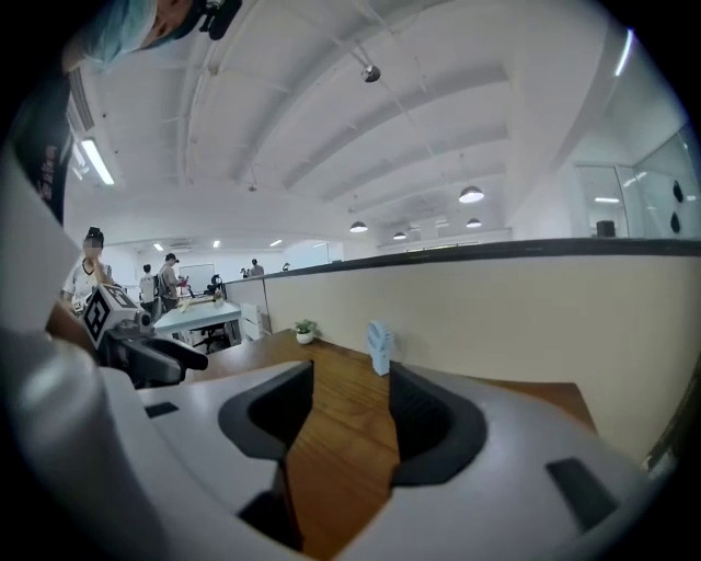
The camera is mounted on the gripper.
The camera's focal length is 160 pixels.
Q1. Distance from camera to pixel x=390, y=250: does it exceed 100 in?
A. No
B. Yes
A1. B

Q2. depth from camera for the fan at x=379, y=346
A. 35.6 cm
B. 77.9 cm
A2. A

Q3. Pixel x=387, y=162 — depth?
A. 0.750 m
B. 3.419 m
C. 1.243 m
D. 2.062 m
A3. B

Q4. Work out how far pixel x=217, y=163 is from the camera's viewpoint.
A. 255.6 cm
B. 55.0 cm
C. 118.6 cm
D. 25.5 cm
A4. A

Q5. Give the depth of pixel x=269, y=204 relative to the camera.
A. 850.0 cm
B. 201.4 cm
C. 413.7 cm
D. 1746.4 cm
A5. C

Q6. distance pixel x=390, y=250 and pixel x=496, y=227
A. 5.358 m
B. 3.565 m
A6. B

